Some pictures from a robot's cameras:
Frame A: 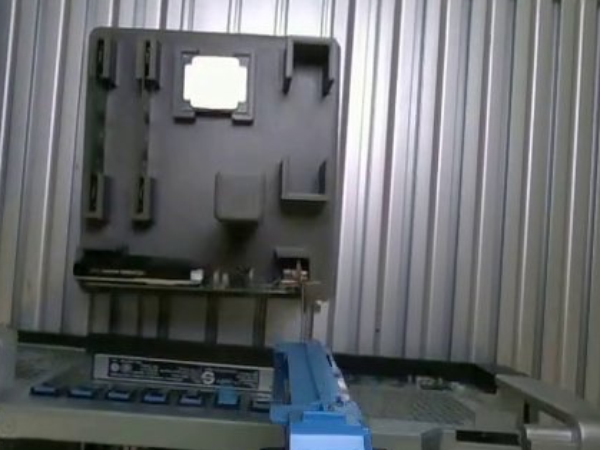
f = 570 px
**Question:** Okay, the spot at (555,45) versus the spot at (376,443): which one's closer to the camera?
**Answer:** I'd say the spot at (376,443).

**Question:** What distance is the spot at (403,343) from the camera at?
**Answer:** 46.8 cm.

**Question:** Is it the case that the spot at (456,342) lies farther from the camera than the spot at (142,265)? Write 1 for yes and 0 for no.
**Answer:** 1

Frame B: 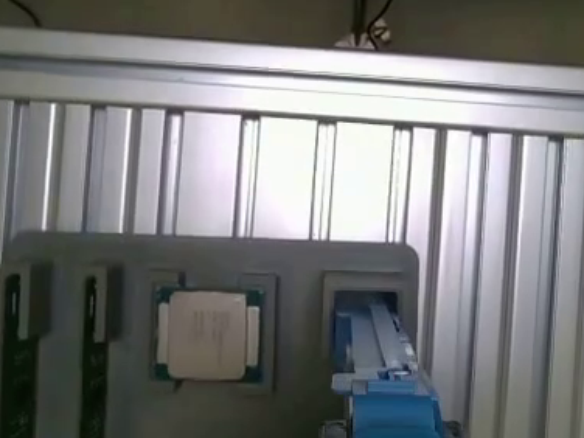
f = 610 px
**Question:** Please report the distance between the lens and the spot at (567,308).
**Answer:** 30.5 cm.

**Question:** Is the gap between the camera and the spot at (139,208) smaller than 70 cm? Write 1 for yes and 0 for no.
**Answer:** 1

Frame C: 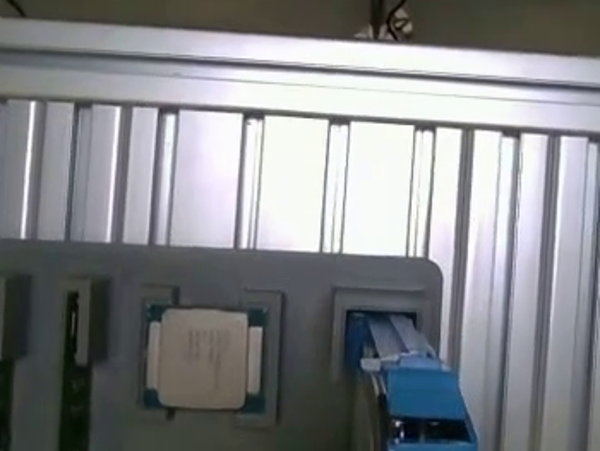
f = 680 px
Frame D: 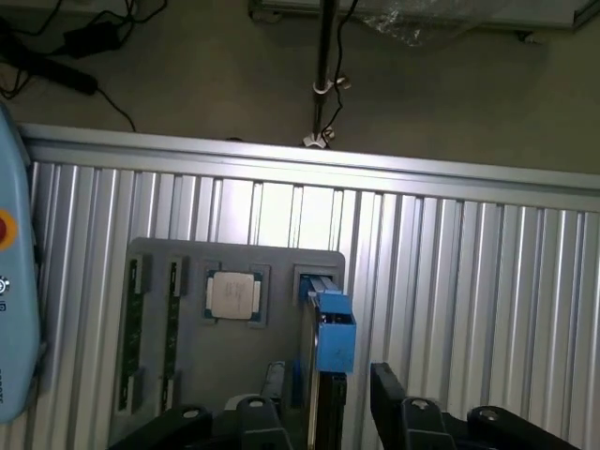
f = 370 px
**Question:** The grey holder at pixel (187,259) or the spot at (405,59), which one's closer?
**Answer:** The grey holder at pixel (187,259) is nearer.

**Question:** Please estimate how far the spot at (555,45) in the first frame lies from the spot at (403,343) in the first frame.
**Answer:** Close to 29.2 cm.

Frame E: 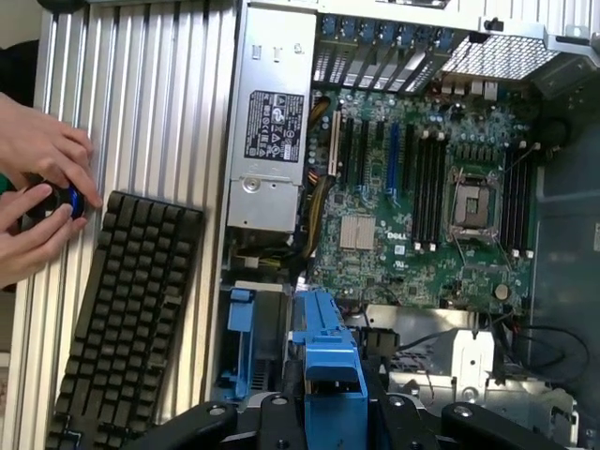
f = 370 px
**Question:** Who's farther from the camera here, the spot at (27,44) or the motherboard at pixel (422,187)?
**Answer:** The spot at (27,44) is deeper.

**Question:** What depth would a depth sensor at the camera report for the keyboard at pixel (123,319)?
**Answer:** About 46.8 cm from the camera.

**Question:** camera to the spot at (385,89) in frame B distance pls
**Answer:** 31.2 cm or so.

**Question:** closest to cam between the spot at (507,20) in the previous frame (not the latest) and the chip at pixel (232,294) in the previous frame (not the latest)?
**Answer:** The chip at pixel (232,294) in the previous frame (not the latest) is nearer.

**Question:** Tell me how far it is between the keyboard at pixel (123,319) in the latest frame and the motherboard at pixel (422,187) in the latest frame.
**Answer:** Close to 42.8 cm.

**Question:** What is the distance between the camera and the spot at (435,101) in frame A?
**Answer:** About 48.7 cm from the camera.

